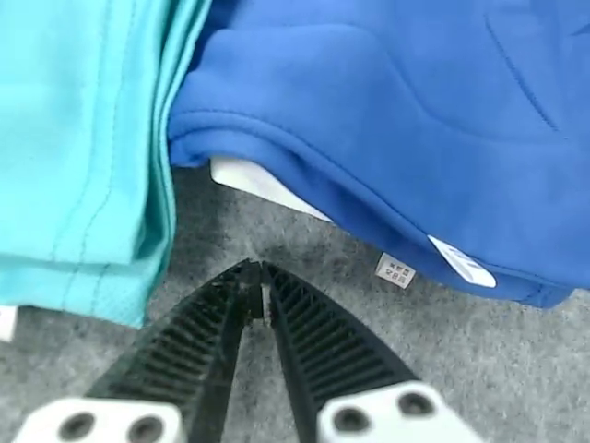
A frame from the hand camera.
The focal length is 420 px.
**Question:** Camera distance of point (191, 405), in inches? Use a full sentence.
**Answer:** The distance from the camera to point (191, 405) is 3.1 in.

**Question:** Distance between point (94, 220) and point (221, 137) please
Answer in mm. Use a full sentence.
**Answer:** Point (94, 220) and point (221, 137) are 45 mm apart.

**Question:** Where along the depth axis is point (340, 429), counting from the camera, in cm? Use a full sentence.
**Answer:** The camera sees point (340, 429) at a depth of 7.5 cm.

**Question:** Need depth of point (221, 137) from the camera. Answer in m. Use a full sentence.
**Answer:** The depth of point (221, 137) is 0.117 m.

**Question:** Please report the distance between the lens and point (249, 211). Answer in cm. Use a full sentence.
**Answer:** Seen from the camera, point (249, 211) lies at a depth of 15.6 cm.

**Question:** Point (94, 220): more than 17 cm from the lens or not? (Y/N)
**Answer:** N

